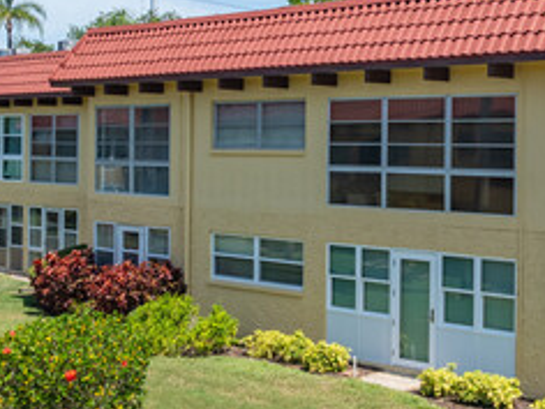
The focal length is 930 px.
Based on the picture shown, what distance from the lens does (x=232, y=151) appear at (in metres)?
18.9

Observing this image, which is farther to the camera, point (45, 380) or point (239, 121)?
point (239, 121)

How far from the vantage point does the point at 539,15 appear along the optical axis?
14.2 metres

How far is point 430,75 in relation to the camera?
51.0 feet

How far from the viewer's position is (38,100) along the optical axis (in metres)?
26.4

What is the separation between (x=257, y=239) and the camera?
61.1 ft

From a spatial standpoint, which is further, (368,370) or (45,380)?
(368,370)

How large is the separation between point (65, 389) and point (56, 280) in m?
10.8

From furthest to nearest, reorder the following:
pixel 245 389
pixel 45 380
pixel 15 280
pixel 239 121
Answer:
1. pixel 15 280
2. pixel 239 121
3. pixel 245 389
4. pixel 45 380

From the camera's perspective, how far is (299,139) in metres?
17.8

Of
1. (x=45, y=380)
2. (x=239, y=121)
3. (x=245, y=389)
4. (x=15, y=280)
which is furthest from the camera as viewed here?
(x=15, y=280)

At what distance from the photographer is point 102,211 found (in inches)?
862

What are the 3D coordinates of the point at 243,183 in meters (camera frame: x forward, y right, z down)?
(18.76, -0.57, -0.43)

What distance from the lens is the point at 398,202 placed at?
16341mm

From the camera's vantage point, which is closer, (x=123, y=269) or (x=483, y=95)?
(x=483, y=95)

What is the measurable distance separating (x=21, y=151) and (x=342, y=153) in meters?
13.4

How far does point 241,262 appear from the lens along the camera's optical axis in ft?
62.3

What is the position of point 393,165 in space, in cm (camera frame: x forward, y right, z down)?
(1634, 214, -70)

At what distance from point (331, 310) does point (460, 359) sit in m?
2.77

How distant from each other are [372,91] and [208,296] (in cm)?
577

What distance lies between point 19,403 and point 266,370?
6.28 m

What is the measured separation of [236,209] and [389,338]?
4.31 metres

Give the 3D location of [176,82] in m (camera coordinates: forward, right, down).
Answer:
(19.18, -1.97, -2.54)
